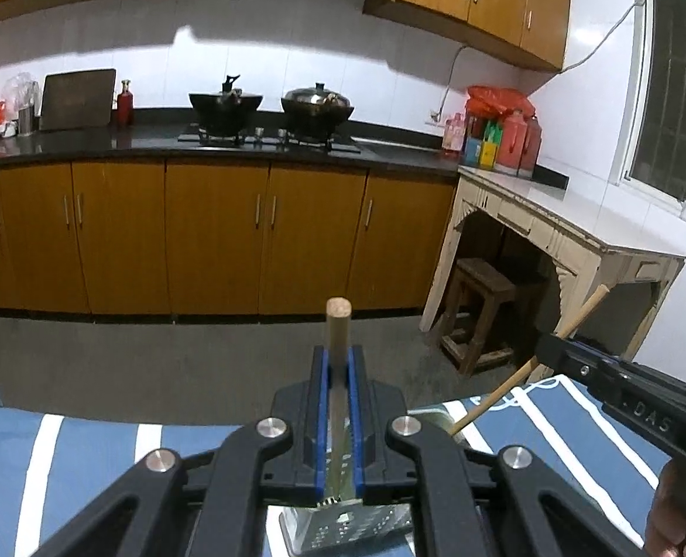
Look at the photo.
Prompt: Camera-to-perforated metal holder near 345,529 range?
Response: 22.8 centimeters.

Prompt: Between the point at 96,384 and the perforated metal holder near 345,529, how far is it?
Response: 121.0 centimeters.

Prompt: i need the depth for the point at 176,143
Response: 112.9 centimeters.

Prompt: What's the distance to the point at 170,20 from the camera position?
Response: 123.0 centimeters.

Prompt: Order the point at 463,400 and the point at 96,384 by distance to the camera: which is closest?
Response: The point at 463,400.

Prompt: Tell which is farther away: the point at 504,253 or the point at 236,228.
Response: The point at 504,253.

